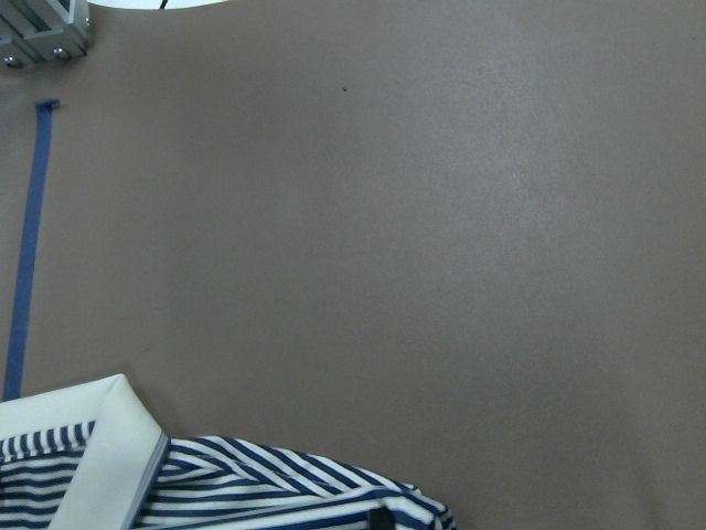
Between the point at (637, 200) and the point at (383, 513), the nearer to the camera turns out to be the point at (383, 513).
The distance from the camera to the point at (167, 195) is 28.7 cm.
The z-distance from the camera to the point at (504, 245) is 25.5 cm.
